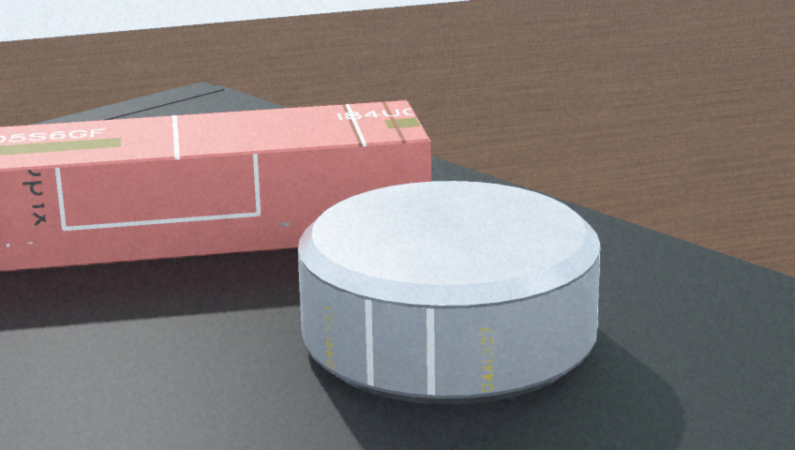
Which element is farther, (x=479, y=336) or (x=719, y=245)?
(x=719, y=245)

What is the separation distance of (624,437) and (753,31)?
5.01 meters

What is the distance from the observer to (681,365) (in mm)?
408

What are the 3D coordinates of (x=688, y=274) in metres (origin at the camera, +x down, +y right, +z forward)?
(0.016, 0.093, 0.465)

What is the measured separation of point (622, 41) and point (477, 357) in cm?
481.1

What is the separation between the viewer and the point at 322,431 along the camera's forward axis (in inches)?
14.87

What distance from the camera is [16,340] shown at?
43.0 cm

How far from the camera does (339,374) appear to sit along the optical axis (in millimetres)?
396

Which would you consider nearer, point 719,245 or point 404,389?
point 404,389

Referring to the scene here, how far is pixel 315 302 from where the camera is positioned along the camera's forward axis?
0.40m

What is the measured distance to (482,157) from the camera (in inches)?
156.91

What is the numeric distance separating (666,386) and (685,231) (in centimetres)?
313.8

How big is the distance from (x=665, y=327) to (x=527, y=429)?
0.242 ft

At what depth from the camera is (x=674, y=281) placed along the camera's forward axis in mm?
460

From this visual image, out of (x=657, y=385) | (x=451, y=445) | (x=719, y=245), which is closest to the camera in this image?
(x=451, y=445)

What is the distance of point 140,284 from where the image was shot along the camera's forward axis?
46.6 cm

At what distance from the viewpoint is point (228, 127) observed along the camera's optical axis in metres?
0.50

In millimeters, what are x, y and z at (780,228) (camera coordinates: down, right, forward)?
(8, 911, 3479)

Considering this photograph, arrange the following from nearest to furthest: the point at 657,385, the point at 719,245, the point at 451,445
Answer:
1. the point at 451,445
2. the point at 657,385
3. the point at 719,245

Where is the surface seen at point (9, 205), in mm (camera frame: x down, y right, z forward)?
(-6, -124, 469)

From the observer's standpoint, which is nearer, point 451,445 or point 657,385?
point 451,445
